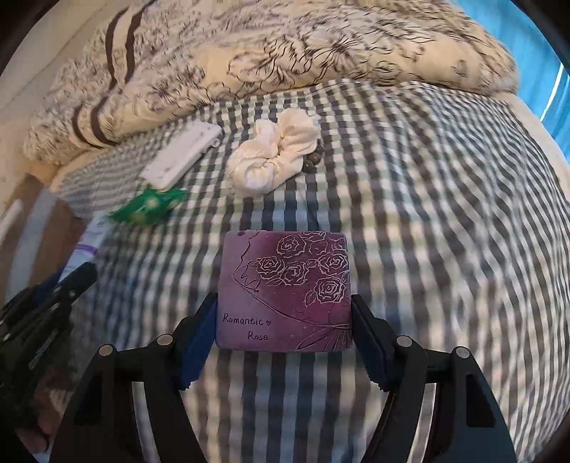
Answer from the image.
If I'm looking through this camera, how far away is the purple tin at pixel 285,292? 0.106 m
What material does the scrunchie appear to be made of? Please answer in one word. Fabric
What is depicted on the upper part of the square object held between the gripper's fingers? It is decorated with outlined roses.
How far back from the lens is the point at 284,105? 0.238 m
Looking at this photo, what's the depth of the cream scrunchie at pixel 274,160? 0.162 m
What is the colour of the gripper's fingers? The gripper's fingers are black.
